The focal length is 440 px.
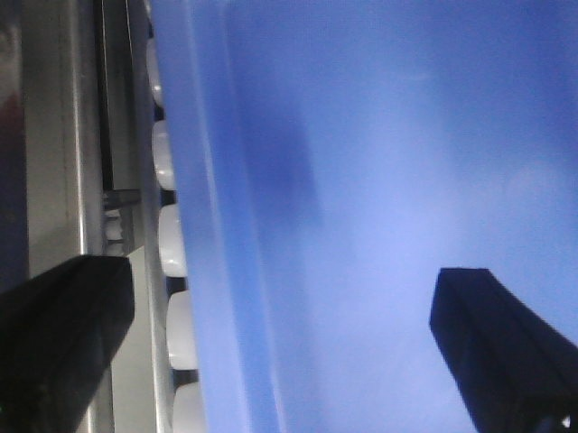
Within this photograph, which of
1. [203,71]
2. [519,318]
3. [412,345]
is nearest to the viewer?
[519,318]

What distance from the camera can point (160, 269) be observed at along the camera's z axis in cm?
21.4

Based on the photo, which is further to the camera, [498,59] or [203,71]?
[498,59]

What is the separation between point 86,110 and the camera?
23.8 centimetres

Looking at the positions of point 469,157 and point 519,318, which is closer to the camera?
point 519,318

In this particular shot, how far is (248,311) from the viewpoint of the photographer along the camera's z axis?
0.616 feet

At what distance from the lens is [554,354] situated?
7.8cm

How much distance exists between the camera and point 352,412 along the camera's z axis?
0.670 feet

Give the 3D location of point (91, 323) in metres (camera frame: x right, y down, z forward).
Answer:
(-0.036, 0.025, 0.087)

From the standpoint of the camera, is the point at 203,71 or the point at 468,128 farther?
the point at 468,128

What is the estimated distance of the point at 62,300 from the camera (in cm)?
8.9

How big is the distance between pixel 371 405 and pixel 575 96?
0.172 meters

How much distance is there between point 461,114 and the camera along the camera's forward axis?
0.725ft

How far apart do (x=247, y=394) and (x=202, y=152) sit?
0.257ft

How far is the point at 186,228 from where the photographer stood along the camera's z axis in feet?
0.482

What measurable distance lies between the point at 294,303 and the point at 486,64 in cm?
15.1

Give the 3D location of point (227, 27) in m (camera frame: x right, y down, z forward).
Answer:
(-0.024, -0.081, 0.214)

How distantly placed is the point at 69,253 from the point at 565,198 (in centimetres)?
24.6

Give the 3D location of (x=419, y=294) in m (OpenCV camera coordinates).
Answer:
(0.066, 0.046, 0.209)

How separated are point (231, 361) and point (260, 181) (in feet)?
0.312

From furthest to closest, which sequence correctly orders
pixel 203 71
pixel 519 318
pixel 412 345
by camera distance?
pixel 412 345
pixel 203 71
pixel 519 318

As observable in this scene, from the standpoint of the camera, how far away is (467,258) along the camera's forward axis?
210mm

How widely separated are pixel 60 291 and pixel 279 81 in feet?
0.503
